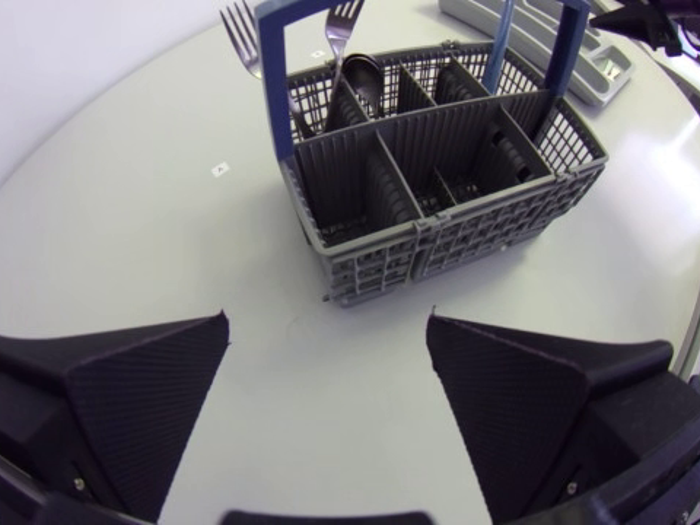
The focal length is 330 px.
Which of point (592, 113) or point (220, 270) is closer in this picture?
point (220, 270)

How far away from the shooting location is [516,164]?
0.213 meters

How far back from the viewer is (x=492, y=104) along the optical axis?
0.678ft

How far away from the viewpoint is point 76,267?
29.0 centimetres

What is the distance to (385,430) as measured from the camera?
229 millimetres

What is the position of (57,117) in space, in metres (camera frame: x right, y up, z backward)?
(-0.548, 0.264, -0.393)

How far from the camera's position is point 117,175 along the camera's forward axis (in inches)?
13.31

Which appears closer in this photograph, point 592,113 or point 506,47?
point 506,47

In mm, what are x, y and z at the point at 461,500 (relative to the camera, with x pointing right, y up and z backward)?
(91, -189, -201)

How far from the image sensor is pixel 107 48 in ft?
1.234

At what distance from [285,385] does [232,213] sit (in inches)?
6.70

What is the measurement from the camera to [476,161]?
0.853 ft

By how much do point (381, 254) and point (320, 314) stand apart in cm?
10.6

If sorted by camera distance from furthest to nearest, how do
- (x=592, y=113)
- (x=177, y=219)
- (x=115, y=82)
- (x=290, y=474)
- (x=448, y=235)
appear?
(x=115, y=82) → (x=592, y=113) → (x=177, y=219) → (x=290, y=474) → (x=448, y=235)

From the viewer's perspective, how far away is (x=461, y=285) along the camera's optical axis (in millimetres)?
271

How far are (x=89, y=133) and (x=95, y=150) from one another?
6.4cm

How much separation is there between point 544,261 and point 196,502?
0.376 m

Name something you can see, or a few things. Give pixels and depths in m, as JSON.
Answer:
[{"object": "basket", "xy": [442, 175], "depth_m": 0.266}]
